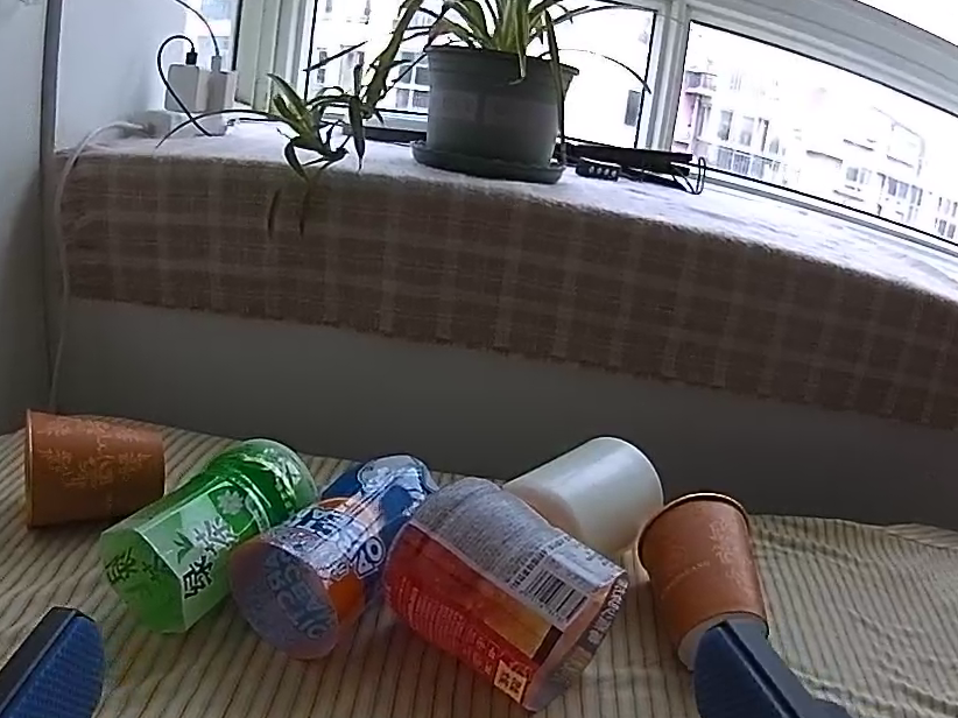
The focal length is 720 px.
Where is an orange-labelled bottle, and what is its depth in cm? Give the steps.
Position in the image: (495, 599)
Opposite edges: (453, 658), (548, 519)
Apparent size = √((548 - 453)² + (658 - 519)²) = 168 px
Physical size ≈ 7.6 cm
Distance = focal length · physical size / apparent size = 720 · 7.6 / 168 = 32.6 cm
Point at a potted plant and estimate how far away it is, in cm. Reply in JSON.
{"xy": [495, 92], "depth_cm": 57.9}
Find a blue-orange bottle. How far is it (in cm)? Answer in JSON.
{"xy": [326, 571], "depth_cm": 31.1}
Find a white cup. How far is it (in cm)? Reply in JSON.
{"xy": [586, 492], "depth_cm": 37.7}
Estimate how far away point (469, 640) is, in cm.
30.5
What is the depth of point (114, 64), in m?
0.603
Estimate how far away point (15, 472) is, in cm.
43.9
